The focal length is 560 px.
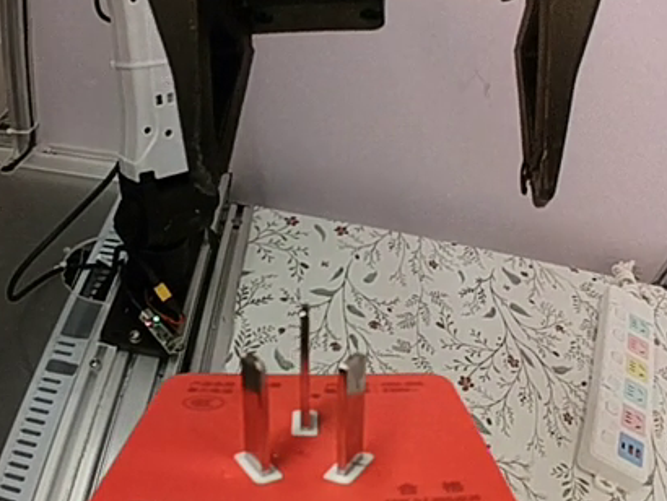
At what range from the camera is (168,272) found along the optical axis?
1.710 feet

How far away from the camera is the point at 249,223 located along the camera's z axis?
0.673 metres

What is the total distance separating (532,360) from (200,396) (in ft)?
1.883

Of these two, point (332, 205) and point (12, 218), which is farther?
point (332, 205)

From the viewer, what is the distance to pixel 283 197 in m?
0.761

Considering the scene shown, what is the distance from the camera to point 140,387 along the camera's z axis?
46.5cm

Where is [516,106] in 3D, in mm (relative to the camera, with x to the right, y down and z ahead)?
(234, -183, 666)

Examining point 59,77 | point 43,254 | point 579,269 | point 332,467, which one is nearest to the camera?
point 332,467

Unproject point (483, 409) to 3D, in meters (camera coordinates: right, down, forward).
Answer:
(0.155, 0.160, 0.536)

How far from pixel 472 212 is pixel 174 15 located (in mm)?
670

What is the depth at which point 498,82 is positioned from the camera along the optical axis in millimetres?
645

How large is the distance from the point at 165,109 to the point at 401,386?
1.257 ft

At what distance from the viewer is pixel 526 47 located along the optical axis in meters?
0.169

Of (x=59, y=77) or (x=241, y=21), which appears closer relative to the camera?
(x=241, y=21)

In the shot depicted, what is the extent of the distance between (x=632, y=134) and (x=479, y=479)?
29.40 inches

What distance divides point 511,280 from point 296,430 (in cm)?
66.2

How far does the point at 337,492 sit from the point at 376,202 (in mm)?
701

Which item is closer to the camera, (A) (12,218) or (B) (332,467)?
(B) (332,467)

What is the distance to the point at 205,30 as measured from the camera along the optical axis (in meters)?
0.153

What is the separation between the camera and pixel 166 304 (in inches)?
20.23

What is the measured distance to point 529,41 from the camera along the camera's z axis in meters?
0.167

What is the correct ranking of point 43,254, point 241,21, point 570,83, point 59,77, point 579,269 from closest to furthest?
point 570,83, point 241,21, point 43,254, point 59,77, point 579,269

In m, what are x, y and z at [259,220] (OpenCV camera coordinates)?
(-0.091, -0.037, 0.680)
